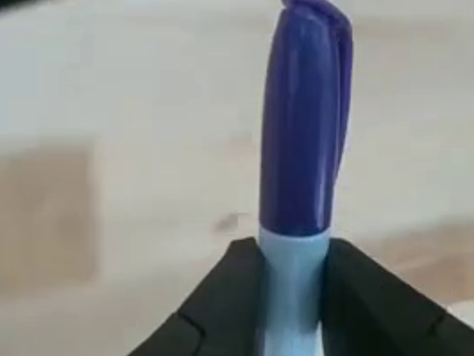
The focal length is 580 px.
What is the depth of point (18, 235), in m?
0.183
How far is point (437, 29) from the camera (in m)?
0.270
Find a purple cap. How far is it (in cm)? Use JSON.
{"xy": [312, 56], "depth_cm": 8.8}
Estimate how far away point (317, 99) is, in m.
0.089
